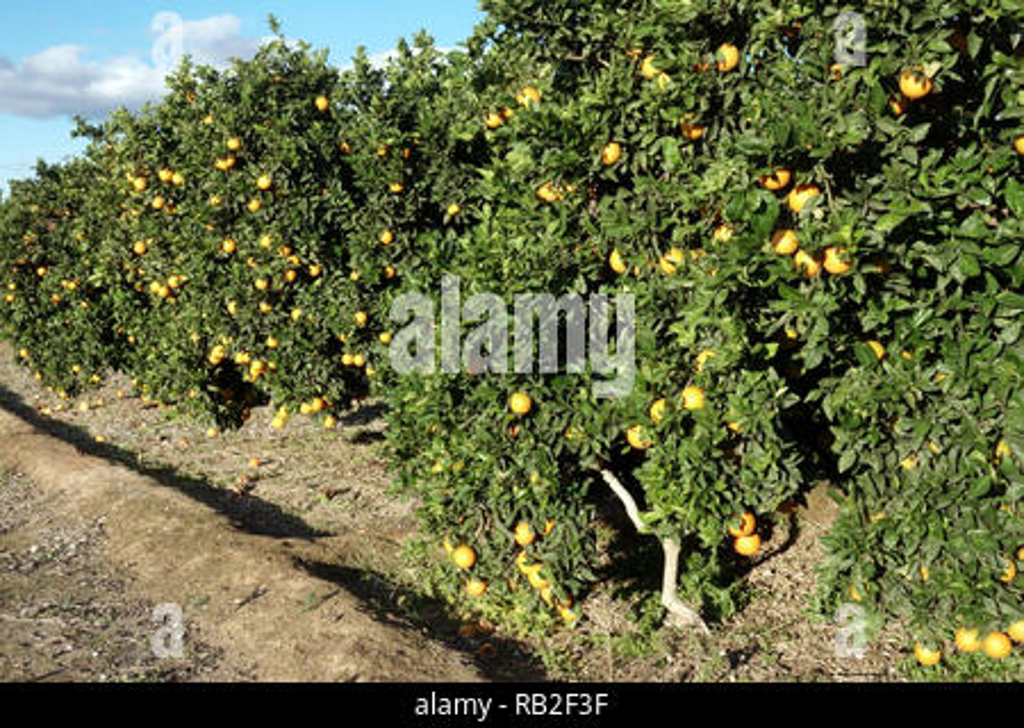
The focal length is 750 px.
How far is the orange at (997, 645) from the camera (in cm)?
346.1
